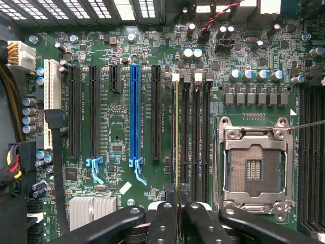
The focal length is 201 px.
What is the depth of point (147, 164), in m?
0.200
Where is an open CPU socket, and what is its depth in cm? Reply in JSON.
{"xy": [254, 167], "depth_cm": 19.4}
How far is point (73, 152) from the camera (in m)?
0.197
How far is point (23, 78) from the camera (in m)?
0.200
